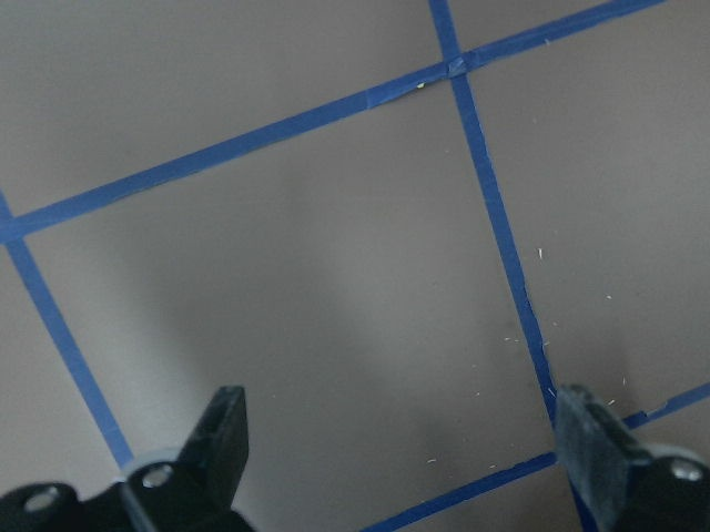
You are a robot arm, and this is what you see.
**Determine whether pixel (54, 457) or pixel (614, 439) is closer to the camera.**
Pixel (614, 439) is the nearer one.

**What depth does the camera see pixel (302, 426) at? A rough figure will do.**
Roughly 29 cm from the viewpoint.

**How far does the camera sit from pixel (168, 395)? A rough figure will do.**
Estimated at 28 cm.

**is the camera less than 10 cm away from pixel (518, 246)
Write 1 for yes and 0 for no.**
0

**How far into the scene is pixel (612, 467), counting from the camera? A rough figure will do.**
Depth: 11 cm.

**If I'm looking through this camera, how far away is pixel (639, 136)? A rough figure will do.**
I'd say 29 cm.

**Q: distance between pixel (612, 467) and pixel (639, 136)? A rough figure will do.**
approx 24 cm

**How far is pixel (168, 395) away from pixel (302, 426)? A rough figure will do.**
Close to 8 cm.

